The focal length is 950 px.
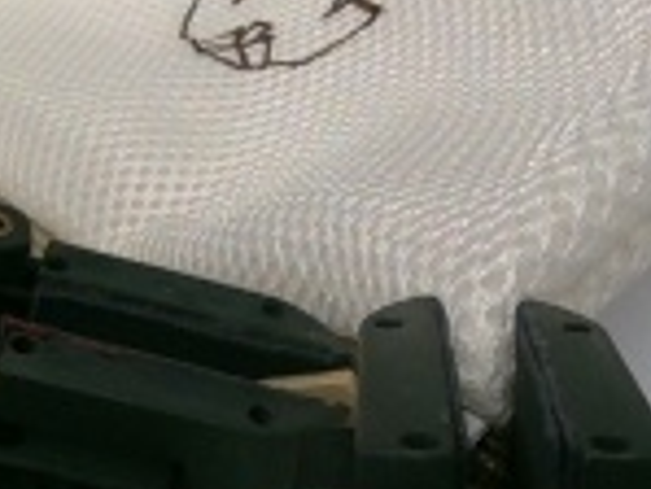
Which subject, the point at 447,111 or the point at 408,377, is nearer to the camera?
the point at 408,377

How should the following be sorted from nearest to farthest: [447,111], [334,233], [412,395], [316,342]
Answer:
1. [412,395]
2. [316,342]
3. [334,233]
4. [447,111]

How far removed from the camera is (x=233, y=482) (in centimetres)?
9.4

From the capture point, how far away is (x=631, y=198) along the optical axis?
0.134 meters

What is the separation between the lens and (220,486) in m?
0.095

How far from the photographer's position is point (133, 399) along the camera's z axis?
90 millimetres

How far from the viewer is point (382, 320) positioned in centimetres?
10.5

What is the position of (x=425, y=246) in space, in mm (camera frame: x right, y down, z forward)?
(14, 1, 132)

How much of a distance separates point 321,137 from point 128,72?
0.198 feet

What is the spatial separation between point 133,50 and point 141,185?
0.057 meters

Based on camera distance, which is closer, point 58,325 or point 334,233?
point 58,325

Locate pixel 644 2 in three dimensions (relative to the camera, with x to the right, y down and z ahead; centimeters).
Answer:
(6.3, -4.7, 18.8)

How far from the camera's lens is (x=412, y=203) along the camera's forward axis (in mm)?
147

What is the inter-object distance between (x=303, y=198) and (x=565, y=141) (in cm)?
4.8

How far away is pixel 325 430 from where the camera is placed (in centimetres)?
9.2

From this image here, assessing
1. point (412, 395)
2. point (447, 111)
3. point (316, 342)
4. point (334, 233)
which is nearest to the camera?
point (412, 395)

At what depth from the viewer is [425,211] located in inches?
5.54

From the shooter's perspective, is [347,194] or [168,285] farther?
[347,194]

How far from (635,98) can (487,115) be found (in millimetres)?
39

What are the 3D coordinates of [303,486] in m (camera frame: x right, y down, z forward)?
(-0.002, 0.025, 0.094)

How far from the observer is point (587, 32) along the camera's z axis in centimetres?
19.4

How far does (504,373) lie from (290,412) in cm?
2.9

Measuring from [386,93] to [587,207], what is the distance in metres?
0.088
